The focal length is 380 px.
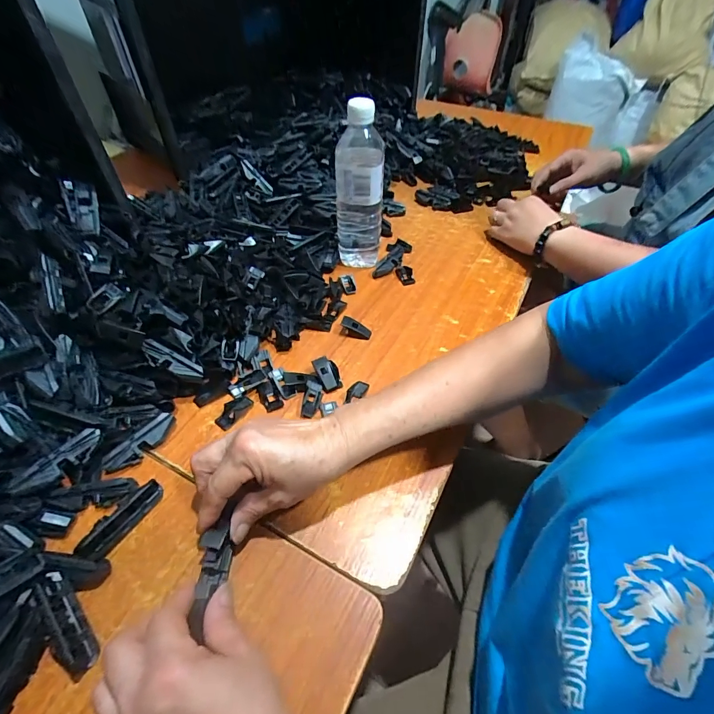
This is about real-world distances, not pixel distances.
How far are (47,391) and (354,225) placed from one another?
1.357 feet

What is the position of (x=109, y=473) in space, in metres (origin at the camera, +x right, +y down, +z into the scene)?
(-0.235, 0.111, 0.366)

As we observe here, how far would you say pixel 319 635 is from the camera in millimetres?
287

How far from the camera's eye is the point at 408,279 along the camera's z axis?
574 millimetres

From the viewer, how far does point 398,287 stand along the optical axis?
0.569 meters

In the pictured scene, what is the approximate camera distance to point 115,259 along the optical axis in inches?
17.28

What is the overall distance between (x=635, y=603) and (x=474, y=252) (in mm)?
538

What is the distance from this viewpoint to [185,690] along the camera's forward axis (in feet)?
0.687

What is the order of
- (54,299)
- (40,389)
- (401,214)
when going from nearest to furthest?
(40,389) → (54,299) → (401,214)

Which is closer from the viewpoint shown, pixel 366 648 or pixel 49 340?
pixel 366 648

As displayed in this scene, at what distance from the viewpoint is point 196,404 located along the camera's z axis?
424 millimetres

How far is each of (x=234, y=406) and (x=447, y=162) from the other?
0.677m

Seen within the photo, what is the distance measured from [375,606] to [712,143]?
0.664 metres

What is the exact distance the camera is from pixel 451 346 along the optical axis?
0.489 m

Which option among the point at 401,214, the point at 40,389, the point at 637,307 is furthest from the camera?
the point at 401,214

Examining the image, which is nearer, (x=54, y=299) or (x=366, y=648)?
(x=366, y=648)

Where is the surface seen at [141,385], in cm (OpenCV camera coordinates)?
(-22.0, 2.9, 39.4)

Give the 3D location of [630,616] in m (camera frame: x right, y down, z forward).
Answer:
(0.134, 0.128, 0.184)

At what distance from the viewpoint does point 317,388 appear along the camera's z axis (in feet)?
1.413

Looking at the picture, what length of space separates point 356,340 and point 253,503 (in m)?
0.243

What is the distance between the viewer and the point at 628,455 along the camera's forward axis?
215mm

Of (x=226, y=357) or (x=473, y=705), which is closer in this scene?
(x=473, y=705)

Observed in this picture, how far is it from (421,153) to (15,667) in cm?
92.3
